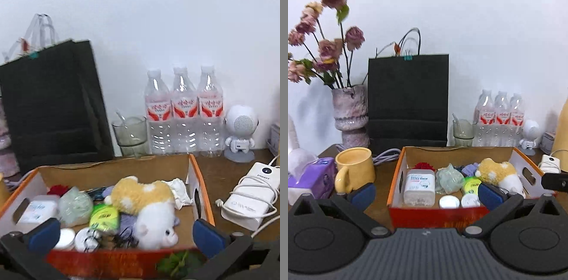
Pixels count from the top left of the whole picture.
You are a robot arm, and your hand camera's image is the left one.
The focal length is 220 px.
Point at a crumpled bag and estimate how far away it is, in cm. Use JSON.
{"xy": [75, 206], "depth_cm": 35.8}
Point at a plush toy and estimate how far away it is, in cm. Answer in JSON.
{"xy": [142, 192], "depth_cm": 33.8}
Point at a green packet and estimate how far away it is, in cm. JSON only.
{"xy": [105, 216], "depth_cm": 35.7}
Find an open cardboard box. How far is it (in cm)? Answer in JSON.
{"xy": [201, 192], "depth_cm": 30.8}
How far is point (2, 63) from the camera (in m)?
0.54
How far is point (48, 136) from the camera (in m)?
0.51
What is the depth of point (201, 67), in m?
0.45
